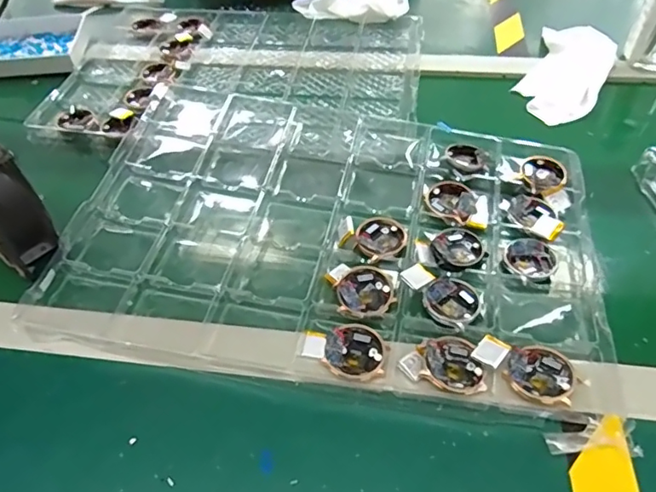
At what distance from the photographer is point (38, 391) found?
388 mm

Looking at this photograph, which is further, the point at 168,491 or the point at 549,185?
the point at 549,185

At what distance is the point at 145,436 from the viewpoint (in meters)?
0.36

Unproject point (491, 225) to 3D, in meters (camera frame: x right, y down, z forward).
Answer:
(0.146, -0.018, 0.472)

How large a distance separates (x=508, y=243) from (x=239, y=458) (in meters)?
0.28

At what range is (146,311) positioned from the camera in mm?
430

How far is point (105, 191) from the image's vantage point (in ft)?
1.61

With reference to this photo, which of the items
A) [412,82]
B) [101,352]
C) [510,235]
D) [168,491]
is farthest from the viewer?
[412,82]

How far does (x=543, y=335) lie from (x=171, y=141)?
41.7cm

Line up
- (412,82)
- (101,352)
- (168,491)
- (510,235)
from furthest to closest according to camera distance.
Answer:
1. (412,82)
2. (510,235)
3. (101,352)
4. (168,491)

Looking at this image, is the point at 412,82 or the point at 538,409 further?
the point at 412,82

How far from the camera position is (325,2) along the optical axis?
785 mm

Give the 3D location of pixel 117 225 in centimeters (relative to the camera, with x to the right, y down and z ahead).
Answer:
(-19.1, -1.8, 48.0)

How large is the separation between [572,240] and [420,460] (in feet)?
0.79

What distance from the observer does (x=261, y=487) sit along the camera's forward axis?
0.33 m

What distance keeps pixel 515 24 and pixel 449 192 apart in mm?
388

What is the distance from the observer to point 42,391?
38.7cm

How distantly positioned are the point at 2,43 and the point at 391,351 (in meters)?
0.71

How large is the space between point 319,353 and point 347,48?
45.3 centimetres

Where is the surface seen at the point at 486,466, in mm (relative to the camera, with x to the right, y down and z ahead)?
(101, 140, 335)

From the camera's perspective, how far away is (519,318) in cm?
41.6

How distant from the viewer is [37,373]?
39.6cm
